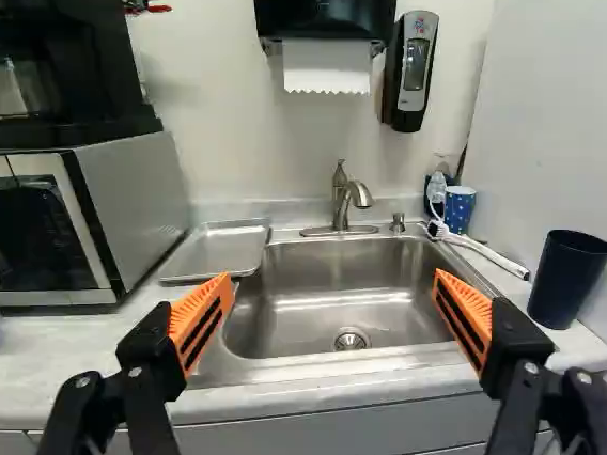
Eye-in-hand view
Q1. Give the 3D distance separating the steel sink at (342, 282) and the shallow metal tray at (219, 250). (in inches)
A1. ~15.3 in

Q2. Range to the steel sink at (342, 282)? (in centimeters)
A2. ~83.0 cm

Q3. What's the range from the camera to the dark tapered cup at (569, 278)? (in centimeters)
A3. ~41.6 cm

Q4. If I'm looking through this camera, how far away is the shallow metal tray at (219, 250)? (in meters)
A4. ~0.725 m

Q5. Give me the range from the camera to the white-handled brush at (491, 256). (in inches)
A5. ~26.2 in

